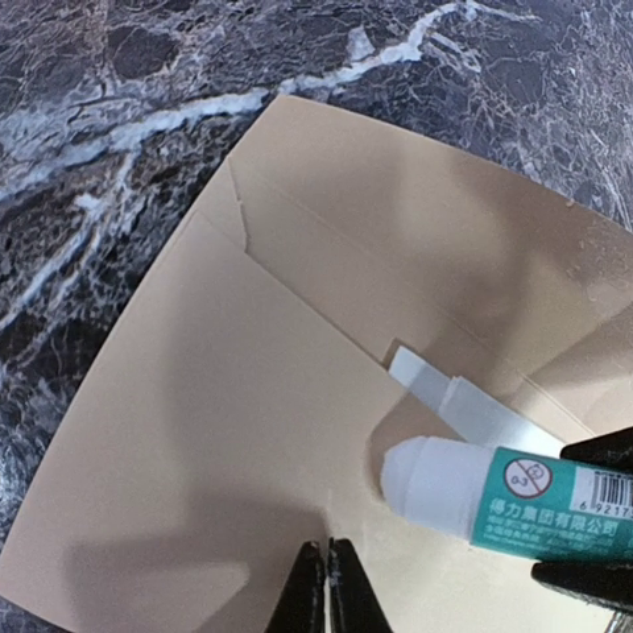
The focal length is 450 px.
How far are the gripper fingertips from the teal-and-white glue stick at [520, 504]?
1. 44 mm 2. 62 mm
1.
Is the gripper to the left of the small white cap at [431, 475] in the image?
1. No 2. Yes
2.
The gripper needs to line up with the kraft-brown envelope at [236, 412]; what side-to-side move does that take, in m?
left 0.019 m
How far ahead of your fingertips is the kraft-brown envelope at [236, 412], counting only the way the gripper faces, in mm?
13 mm
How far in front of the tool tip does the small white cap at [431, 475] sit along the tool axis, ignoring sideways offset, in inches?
0.3 in
